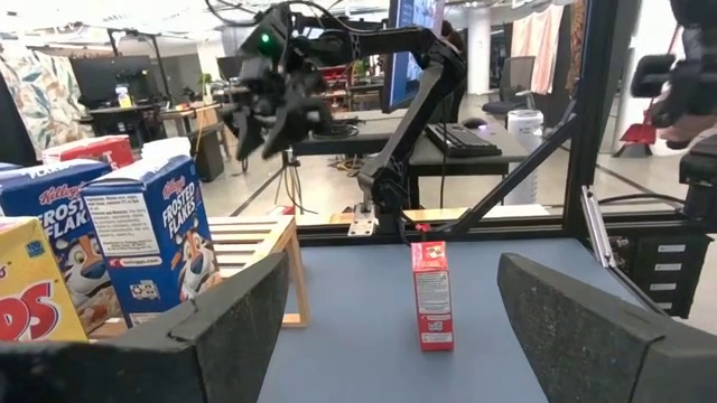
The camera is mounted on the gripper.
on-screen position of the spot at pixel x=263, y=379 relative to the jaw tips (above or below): Below
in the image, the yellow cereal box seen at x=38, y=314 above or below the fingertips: Below
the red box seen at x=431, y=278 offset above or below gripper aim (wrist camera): Down by 16 cm
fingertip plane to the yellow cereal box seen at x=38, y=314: 5 cm
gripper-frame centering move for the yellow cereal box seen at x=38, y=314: Left by 16 cm, down by 5 cm
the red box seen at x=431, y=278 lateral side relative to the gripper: Right
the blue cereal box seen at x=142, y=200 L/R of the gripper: Left
